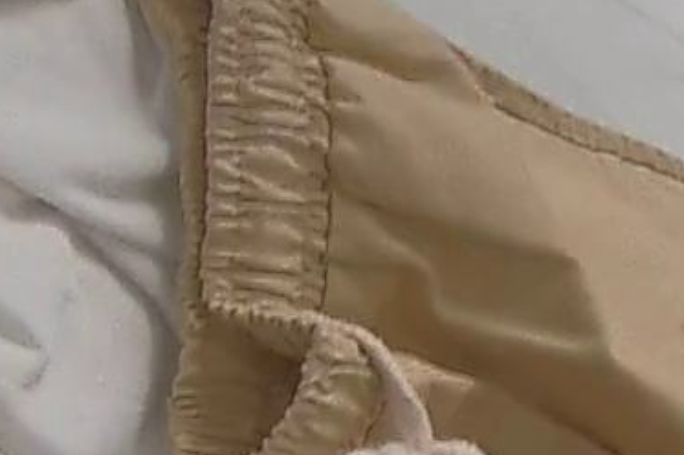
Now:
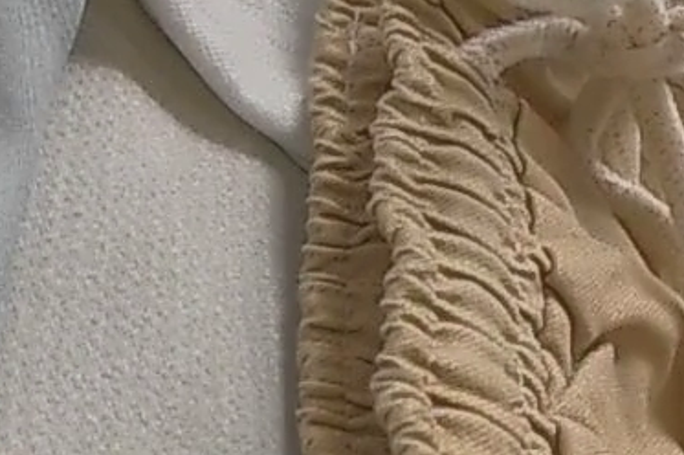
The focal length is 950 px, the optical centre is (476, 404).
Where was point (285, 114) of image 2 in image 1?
out of view
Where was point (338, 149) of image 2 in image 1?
out of view
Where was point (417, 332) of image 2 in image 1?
out of view
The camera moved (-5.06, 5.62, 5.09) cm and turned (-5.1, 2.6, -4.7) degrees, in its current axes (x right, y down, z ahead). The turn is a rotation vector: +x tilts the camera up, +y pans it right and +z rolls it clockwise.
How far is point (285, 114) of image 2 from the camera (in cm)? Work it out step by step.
In image 1: out of view, so can't triangulate
Estimated depth ≈ 12.3 cm
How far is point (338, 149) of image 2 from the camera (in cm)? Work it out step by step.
In image 1: out of view, so can't triangulate
Estimated depth ≈ 11.9 cm
